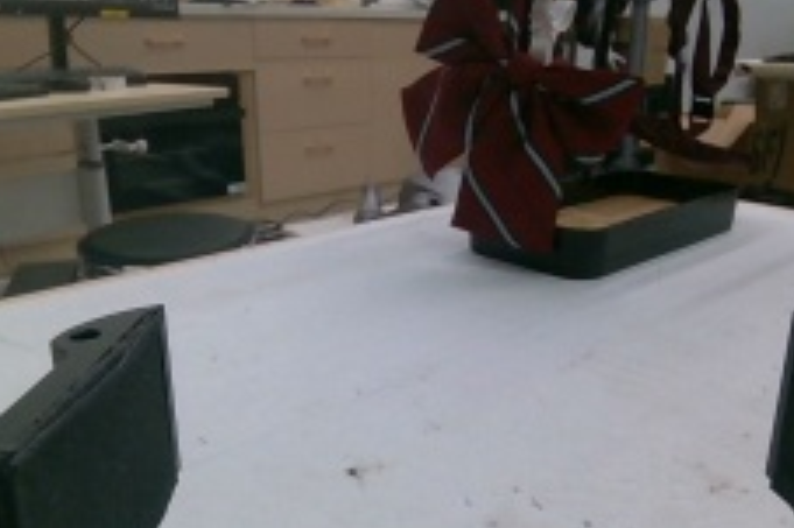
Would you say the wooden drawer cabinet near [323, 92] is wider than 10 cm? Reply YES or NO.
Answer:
YES
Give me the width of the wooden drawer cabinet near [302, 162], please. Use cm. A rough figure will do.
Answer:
25
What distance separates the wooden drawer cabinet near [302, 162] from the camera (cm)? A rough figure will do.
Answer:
306
